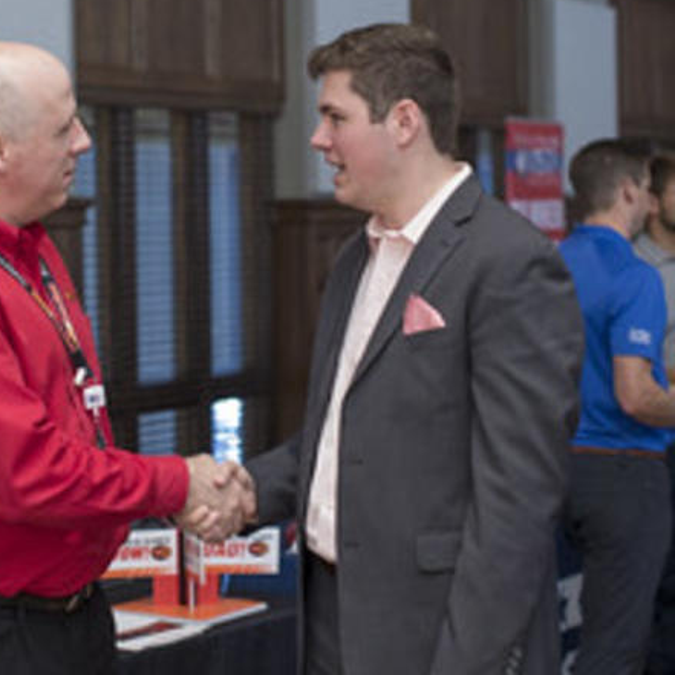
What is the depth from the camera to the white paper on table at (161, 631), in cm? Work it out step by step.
Edges: (113, 614), (207, 628)
True size across the line of sight ≈ 20.7 cm
Size in the image = √((207 - 113)² + (628 - 614)²) = 95 px
Focal length ≈ 1610 px
Distance = focal length · true size / size in the image = 1610 · 20.7 / 95 = 350.8 cm
